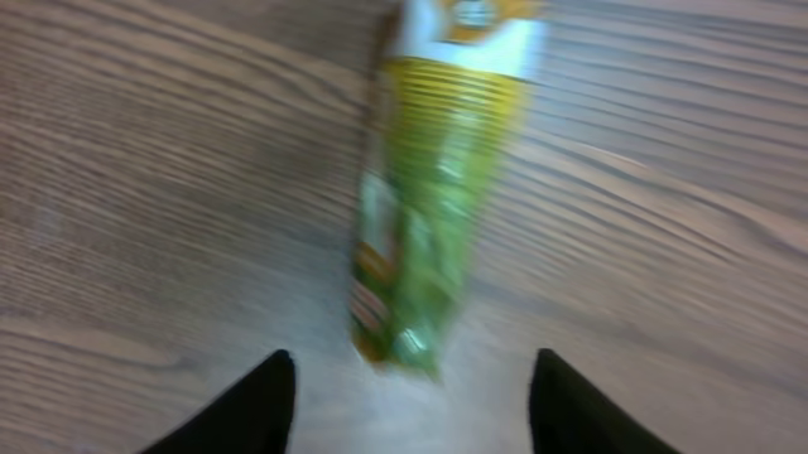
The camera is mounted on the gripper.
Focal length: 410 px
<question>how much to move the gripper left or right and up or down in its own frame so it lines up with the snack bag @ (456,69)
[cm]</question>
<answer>right: 1.5 cm and up: 6.2 cm</answer>
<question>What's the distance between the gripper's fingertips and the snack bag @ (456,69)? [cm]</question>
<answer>8.2 cm</answer>
